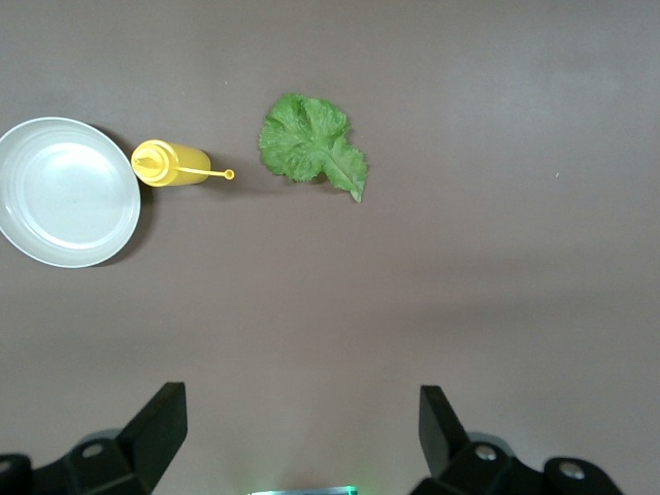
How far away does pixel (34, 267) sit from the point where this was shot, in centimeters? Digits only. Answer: 56.6
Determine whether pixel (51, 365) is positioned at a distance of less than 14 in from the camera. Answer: No.
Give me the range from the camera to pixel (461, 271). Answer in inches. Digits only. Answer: 23.3
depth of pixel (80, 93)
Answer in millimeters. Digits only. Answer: 523
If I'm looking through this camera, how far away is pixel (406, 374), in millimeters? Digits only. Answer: 622
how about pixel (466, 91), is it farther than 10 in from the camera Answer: Yes.
